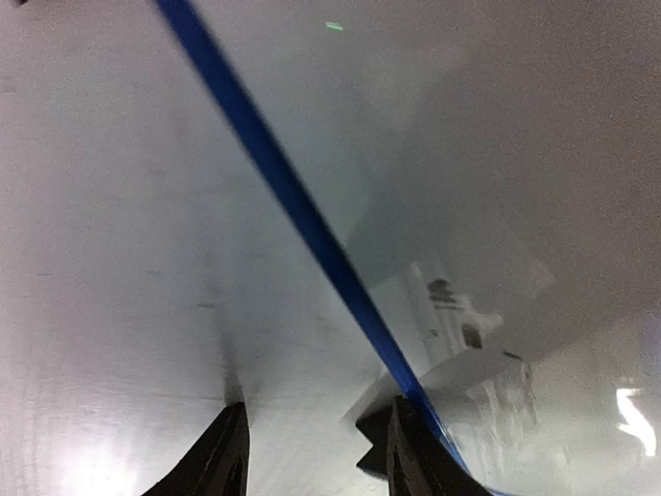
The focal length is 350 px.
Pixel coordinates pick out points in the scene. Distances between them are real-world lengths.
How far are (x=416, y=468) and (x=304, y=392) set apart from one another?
0.037m

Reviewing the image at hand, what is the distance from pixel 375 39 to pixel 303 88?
20 mm

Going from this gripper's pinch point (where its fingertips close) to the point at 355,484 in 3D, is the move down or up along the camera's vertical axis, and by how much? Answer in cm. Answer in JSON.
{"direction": "down", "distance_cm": 4.9}

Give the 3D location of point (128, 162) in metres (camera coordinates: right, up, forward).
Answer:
(-0.037, 0.015, 0.060)

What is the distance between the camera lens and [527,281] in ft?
0.354

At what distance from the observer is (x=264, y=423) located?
9.1 cm

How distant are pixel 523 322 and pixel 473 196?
0.062 metres

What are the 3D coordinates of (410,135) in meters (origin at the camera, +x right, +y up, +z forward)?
(0.020, 0.024, 0.076)

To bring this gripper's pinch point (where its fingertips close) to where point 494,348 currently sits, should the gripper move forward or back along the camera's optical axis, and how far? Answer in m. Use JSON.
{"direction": "forward", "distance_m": 0.022}

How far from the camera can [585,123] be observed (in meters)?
0.093

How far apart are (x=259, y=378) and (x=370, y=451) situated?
0.056 meters

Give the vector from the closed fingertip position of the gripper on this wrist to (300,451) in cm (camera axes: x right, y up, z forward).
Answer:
(-0.7, -1.7, 0.7)

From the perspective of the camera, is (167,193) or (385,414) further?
(385,414)

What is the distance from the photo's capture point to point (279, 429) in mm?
94

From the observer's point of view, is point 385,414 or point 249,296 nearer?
point 249,296

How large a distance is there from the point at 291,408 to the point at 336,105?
8.0cm

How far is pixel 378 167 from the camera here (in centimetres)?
7.7

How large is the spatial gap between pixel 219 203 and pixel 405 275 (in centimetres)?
5.0

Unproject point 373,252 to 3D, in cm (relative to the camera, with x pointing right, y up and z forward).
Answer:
(1.2, -0.3, 8.4)

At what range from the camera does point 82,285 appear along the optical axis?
65 millimetres

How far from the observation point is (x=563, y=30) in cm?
7.8

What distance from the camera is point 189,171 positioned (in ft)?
0.212

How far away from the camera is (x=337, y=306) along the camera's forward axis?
86mm

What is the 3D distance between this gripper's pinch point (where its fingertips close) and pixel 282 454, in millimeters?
21

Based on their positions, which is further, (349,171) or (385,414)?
(385,414)
